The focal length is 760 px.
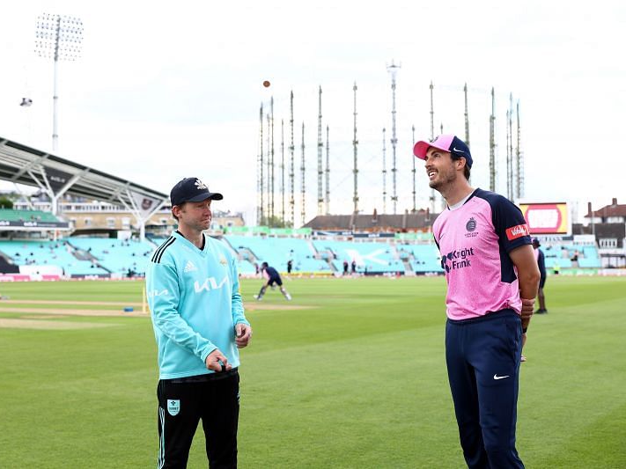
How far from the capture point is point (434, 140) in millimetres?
4973

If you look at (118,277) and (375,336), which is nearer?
(375,336)

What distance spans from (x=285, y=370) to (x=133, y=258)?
67.8 metres

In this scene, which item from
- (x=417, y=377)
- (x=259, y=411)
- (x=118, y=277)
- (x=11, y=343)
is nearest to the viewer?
(x=259, y=411)

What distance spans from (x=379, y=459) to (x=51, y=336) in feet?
40.3

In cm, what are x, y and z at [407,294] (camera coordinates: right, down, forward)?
(451, 287, 3623)

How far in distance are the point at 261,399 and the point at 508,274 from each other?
5.09 m

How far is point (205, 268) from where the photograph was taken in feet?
15.5

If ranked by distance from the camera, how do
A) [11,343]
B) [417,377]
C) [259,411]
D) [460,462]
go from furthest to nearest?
[11,343] → [417,377] → [259,411] → [460,462]

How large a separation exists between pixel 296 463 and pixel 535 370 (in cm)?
593

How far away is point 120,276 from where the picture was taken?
7001 cm

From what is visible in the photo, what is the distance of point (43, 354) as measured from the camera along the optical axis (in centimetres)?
1376

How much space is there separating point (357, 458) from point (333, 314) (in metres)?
16.4

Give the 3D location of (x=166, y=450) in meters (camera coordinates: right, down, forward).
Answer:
(-0.88, 1.31, 4.58)

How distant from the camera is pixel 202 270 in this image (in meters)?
4.70

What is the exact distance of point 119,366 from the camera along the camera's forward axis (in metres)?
12.1

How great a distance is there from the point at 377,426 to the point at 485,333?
3.36m

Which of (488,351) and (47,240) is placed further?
(47,240)

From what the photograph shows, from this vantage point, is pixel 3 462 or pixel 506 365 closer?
pixel 506 365

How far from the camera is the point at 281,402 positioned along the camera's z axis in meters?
8.92

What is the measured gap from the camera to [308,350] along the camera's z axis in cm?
1388

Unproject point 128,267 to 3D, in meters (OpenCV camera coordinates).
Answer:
(-17.79, 3.22, 72.89)

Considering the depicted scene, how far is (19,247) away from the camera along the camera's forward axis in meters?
72.7
